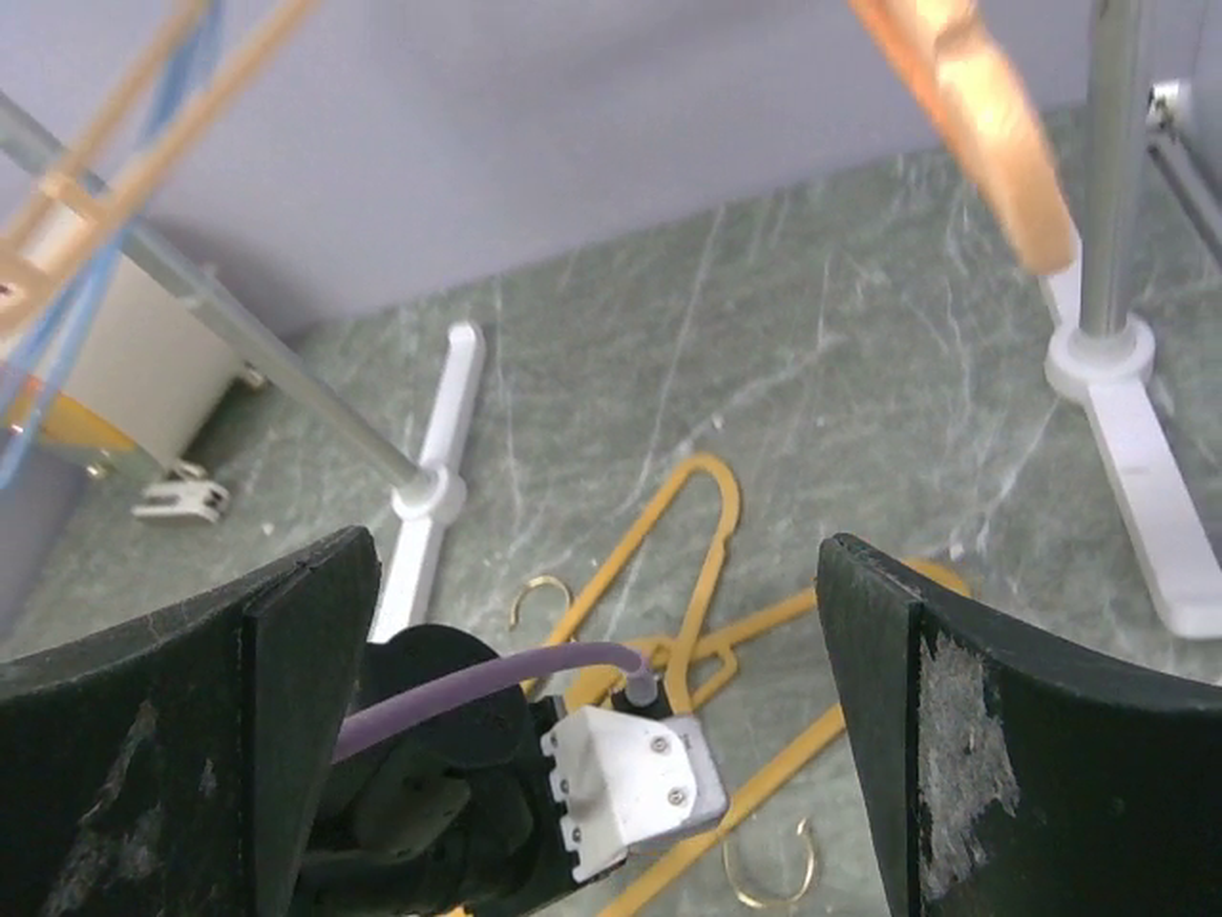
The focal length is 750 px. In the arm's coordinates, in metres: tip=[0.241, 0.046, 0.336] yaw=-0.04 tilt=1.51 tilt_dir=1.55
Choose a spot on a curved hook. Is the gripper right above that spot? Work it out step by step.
Curved hook: pixel (808, 835)
Where the gripper would land: (855, 822)
Error right in the picture ~ -0.026 m
Error up in the picture ~ -0.005 m
Picture right, in the arm's axes = (cos(yaw), sin(yaw)) = (cos(-0.04), sin(-0.04)) = (0.999, -0.040)
Picture up, in the arm's axes = (-sin(yaw), cos(yaw)) = (0.040, 0.999)
Move = error right * picture right + error up * picture up = -0.026 * (0.999, -0.040) + (-0.005) * (0.040, 0.999) = (-0.026, -0.004) m
Target = tip + move = (0.241, 0.046) + (-0.026, -0.004) = (0.215, 0.042) m
Distance to move = sqrt((-0.026)**2 + (-0.004)**2) = 0.026 m
Lined up (within 0.02 m)? 0.026 >= 0.02, so no
